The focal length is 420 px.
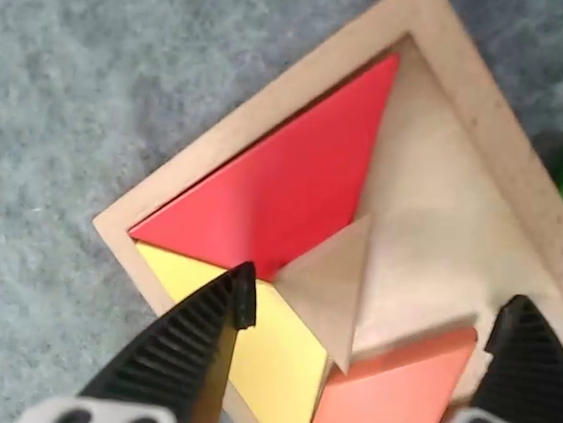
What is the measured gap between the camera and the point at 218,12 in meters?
0.121

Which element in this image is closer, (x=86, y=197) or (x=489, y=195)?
(x=489, y=195)

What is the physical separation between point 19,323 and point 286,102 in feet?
0.469

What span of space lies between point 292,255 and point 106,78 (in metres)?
0.084

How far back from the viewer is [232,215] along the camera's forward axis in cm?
13.2

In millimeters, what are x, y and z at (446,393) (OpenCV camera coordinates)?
(52, 57, 133)

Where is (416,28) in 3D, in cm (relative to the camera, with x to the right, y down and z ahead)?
(3.4, -4.6, 10.5)

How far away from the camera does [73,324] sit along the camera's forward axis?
0.164 meters

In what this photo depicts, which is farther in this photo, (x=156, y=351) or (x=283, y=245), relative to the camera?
(x=283, y=245)

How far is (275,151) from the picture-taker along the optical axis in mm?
121

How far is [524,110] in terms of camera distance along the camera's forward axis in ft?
0.358

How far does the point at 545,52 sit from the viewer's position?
10.4 cm

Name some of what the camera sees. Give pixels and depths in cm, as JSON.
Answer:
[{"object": "tray", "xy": [115, 232], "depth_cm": 14.2}, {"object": "red triangle", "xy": [279, 198], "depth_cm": 12.6}]

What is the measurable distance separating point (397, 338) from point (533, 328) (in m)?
0.042

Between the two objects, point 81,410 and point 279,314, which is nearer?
point 81,410

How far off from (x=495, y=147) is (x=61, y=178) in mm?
140

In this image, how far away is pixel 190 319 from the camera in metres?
0.099

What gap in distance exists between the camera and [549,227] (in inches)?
4.43
